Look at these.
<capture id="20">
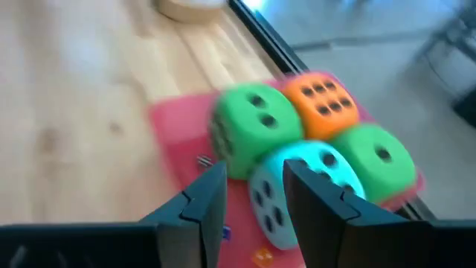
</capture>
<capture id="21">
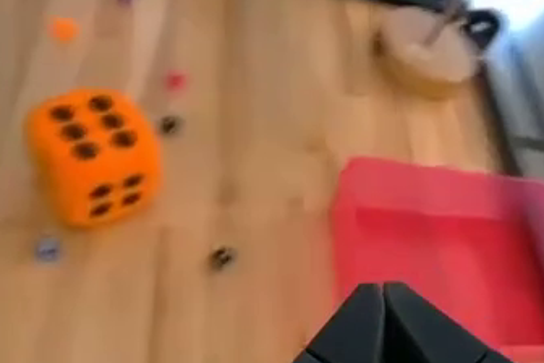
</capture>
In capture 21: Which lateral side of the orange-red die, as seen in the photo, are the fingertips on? right
